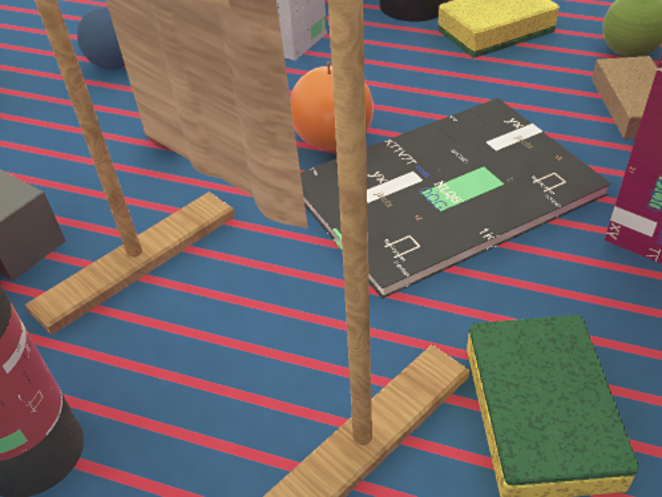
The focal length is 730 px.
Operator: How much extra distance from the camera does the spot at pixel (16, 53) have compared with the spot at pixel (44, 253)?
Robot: ~22.3 cm.
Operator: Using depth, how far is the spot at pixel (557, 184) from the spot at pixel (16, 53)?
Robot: ~55.6 cm.
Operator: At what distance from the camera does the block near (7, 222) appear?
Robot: ~51.2 cm.
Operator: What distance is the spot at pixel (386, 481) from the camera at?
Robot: ~40.3 cm.
